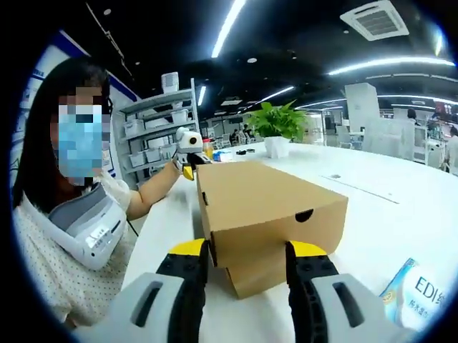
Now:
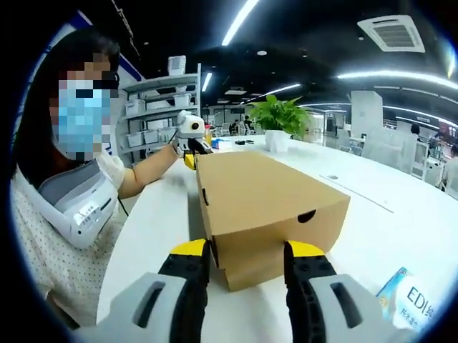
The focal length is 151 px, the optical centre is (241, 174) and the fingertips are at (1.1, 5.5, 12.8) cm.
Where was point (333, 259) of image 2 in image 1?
[337, 259]
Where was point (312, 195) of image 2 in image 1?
[308, 197]
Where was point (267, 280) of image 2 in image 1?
[273, 286]
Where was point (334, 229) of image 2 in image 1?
[336, 229]
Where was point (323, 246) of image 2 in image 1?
[326, 247]
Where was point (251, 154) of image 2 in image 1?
[252, 163]
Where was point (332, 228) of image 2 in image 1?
[333, 228]
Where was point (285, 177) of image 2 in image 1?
[284, 185]
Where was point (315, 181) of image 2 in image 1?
[311, 184]
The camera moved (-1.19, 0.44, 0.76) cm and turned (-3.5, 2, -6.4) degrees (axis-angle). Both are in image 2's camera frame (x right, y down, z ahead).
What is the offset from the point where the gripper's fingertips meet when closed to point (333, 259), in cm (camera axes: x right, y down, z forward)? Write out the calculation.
Same point in image 1: (337, 259)
Lens distortion: too large to triangulate
Depth by eye ≈ 15.8 cm
Right of the camera ≈ 12.9 cm
Down from the camera ≈ 11.9 cm
From the fingertips = (right, down, depth) − fingertips = (12.9, 11.9, 15.8) − (1.1, 5.5, 12.8) = (11.8, 6.4, 3.0) cm
Between the fingers? no
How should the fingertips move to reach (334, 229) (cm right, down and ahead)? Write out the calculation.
Same point in image 1: (336, 229)
Lens distortion: too large to triangulate
Depth by eye ≈ 13.5 cm
Right of the camera ≈ 10.3 cm
Down from the camera ≈ 6.0 cm
From the fingertips = (right, down, depth) − fingertips = (10.3, 6.0, 13.5) − (1.1, 5.5, 12.8) = (9.2, 0.5, 0.7) cm
Between the fingers? no
